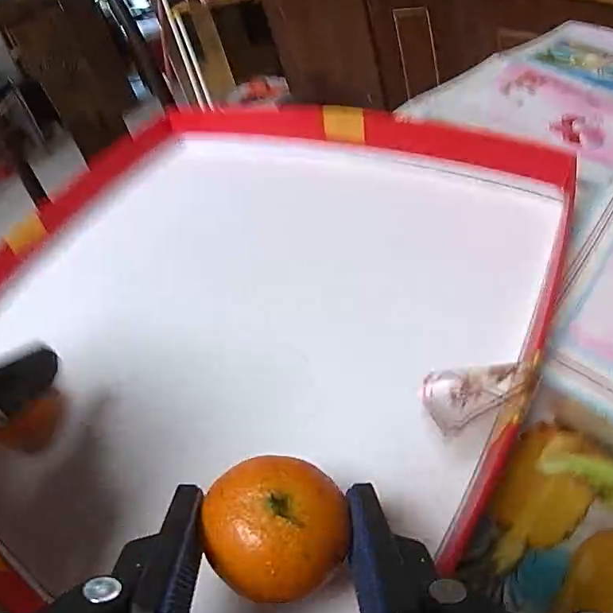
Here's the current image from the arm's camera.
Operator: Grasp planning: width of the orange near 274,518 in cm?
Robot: 3.3
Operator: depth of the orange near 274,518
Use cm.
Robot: 10.1
